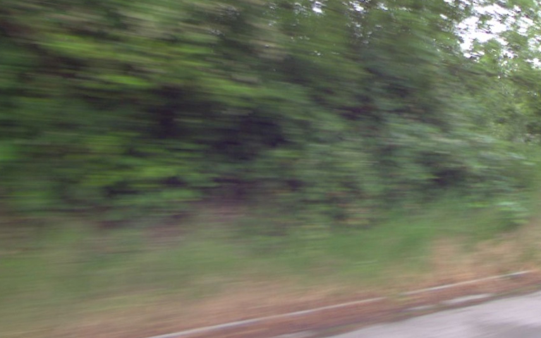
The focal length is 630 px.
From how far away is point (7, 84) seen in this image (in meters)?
5.98

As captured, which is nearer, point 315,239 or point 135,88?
point 135,88

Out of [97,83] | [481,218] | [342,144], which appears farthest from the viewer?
[481,218]

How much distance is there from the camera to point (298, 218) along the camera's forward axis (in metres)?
6.70

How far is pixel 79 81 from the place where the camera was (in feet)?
19.1

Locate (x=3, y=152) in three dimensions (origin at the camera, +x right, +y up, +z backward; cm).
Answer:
(-236, 15, -609)

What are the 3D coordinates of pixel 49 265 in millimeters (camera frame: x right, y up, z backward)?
(-1676, -712, -5185)

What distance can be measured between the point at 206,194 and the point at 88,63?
6.16ft

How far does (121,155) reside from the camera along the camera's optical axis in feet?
20.2

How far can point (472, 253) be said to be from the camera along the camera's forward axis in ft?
23.8

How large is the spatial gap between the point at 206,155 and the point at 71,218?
1.56 metres

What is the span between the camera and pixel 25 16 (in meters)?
5.95

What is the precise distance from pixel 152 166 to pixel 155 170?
49cm

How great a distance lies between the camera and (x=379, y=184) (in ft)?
25.4

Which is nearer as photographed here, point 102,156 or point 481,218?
point 102,156

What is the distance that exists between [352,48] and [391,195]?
7.65 feet

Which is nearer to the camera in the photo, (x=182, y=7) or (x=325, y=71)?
(x=182, y=7)

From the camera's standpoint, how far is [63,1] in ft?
19.3

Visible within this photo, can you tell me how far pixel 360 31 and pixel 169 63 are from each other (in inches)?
218

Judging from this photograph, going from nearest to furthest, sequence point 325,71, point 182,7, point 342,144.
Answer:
point 182,7 < point 342,144 < point 325,71

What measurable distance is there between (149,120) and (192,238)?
4.34ft

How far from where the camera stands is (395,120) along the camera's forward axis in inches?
362

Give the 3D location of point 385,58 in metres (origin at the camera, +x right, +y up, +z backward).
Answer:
(1.93, 1.77, -10.29)
